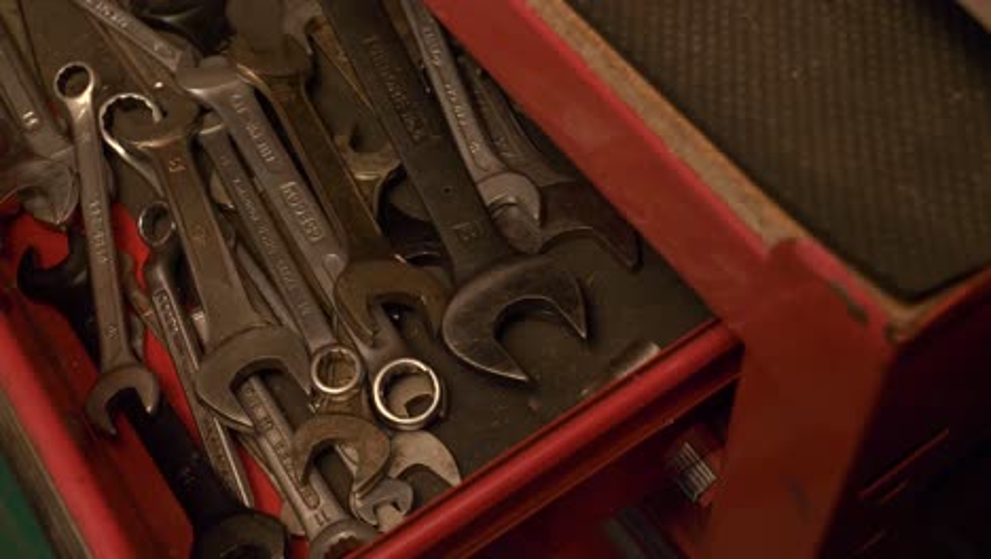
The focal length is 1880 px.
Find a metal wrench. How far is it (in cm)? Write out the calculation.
Pixel: (104, 259)
Edge pixels: (75, 64), (113, 433)
Size in pixels = sqrt((113 - 75)**2 + (433 - 64)**2) = 371 px
Real size ~ 15.1 cm
Distance = focal length * real size / size in pixels = 1880 * 15.1 / 371 = 76.5 cm
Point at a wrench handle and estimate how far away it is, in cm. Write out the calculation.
Pixel: (202, 240)
Edge pixels: (166, 142), (236, 333)
Size in pixels = sqrt((236 - 166)**2 + (333 - 142)**2) = 203 px
Real size ~ 8.1 cm
Distance = focal length * real size / size in pixels = 1880 * 8.1 / 203 = 75.0 cm
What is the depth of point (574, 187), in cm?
74.6
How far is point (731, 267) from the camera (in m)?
0.57
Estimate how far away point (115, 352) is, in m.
0.75
